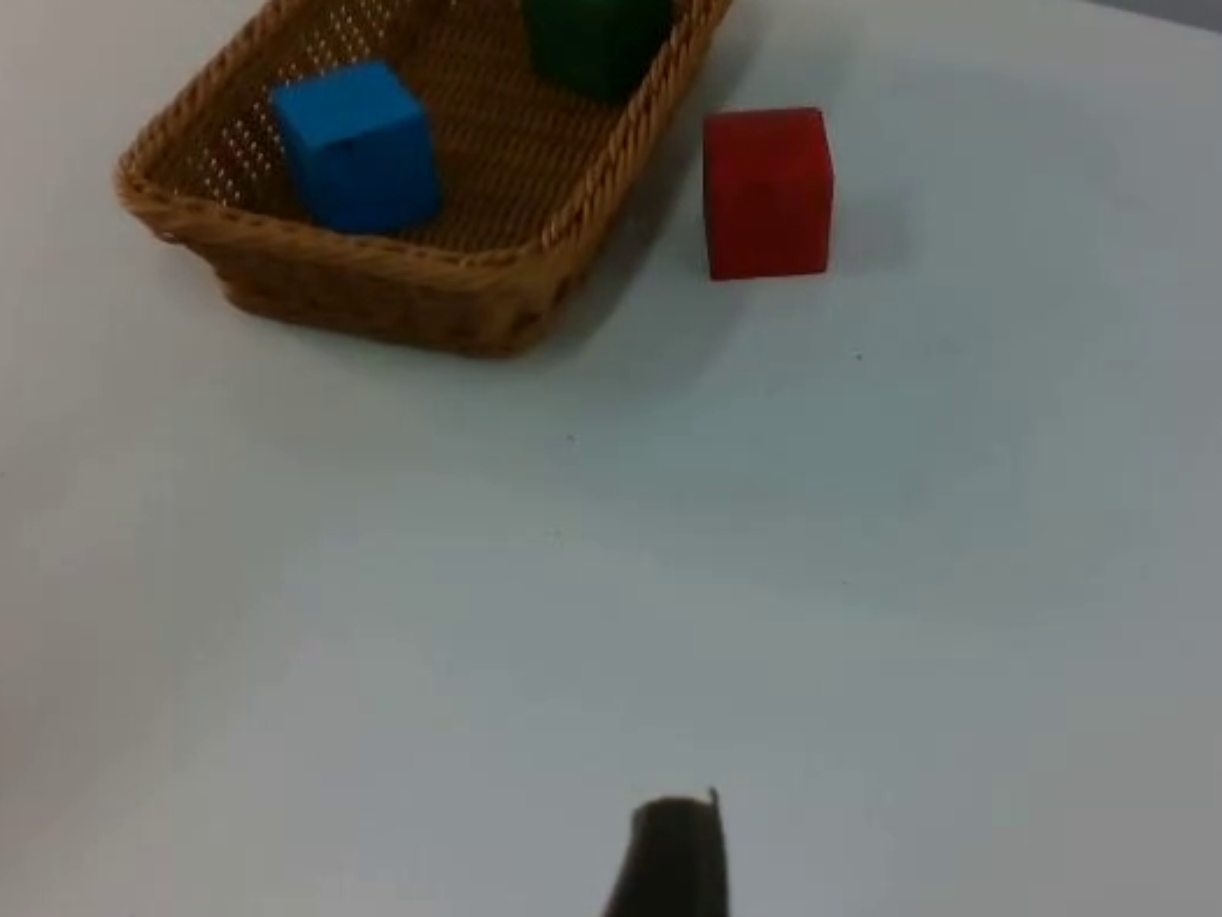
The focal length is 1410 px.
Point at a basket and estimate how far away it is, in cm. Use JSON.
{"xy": [366, 299], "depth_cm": 54.8}
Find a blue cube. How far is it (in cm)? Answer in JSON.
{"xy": [357, 143], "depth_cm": 56.9}
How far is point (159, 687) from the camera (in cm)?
47.4
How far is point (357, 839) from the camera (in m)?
0.43
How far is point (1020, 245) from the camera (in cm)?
59.9
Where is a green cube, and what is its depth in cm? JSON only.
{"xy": [599, 12], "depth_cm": 62.5}
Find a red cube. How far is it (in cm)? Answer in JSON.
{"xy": [764, 192], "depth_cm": 55.9}
